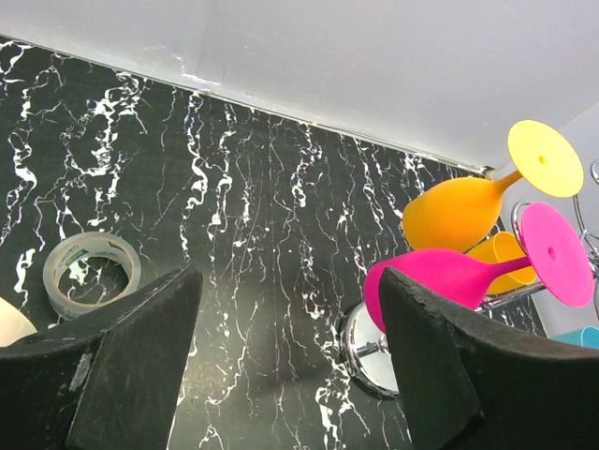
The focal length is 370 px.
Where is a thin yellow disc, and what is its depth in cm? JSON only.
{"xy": [541, 154], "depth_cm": 31.2}
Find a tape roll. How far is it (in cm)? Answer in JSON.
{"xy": [84, 246], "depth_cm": 41.3}
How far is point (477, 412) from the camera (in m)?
0.069
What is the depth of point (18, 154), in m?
0.462
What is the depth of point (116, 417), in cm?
8.0
